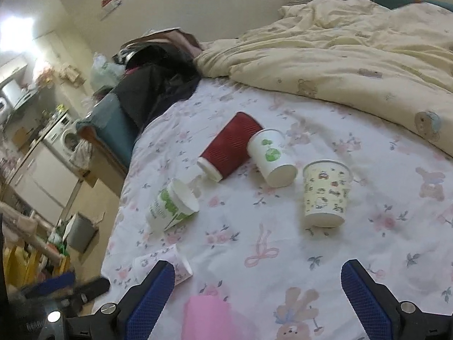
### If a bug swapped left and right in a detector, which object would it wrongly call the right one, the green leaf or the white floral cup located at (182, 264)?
The white floral cup

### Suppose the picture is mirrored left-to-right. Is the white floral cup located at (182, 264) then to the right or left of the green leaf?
Right

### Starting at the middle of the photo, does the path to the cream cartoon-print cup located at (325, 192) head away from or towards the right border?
Towards

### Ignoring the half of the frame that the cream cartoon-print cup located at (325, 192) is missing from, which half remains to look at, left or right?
Right

